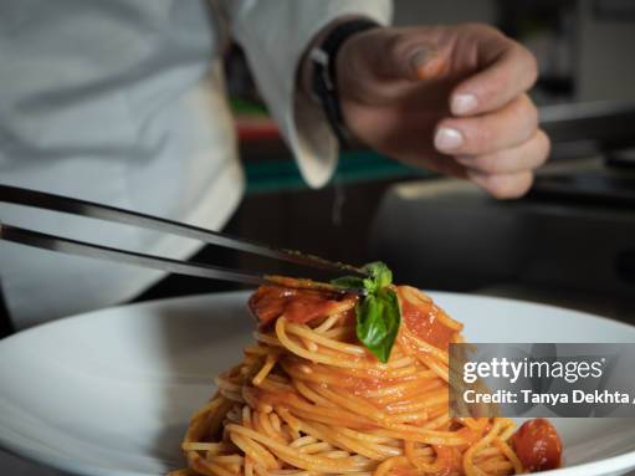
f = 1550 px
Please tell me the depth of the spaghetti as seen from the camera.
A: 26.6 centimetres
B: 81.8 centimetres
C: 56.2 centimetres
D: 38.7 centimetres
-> C
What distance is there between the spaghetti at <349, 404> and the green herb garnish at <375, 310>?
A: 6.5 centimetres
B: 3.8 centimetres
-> B
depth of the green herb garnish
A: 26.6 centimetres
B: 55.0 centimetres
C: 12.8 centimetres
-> B
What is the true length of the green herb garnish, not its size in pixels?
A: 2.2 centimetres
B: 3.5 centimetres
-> B
